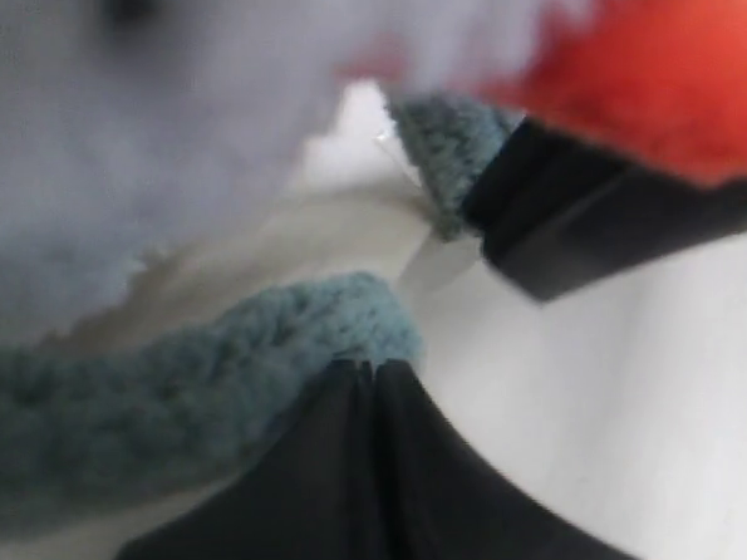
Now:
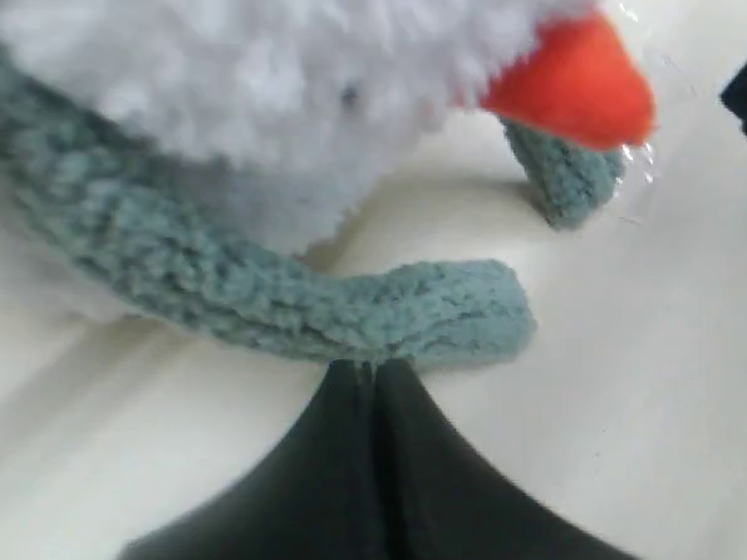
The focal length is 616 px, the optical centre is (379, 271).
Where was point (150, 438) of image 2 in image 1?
out of view
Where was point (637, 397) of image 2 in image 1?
[553, 466]
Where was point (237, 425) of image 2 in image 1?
out of view
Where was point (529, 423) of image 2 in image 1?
hidden
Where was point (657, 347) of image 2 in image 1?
[568, 397]
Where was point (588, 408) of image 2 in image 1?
hidden
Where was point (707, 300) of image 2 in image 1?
[612, 334]
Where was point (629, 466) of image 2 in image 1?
out of view
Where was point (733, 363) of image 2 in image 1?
[646, 408]
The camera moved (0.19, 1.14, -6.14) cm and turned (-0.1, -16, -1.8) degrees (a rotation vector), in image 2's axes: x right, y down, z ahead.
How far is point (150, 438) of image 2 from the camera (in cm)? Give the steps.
Same point in image 1: out of view, so can't triangulate
Depth ~ 18.0 cm
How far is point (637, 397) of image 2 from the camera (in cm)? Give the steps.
Same point in image 1: (553, 466)
Lens distortion: small
Corrected for the turn = (553, 466) rotated by (0.1, 16, 1.8) degrees = (753, 499)
Parallax in x = 753 - 637 = 116 px
Pixels from centre = 753 - 379 = 374 px
Depth = (focal length * move right - pixels from centre * move ahead) / parallax = (616 * 0.19 - 374 * (-6.14)) / 116 = (117.04 - (-2296.36)) / 116 = 2413.4 / 116 = 20.8 cm
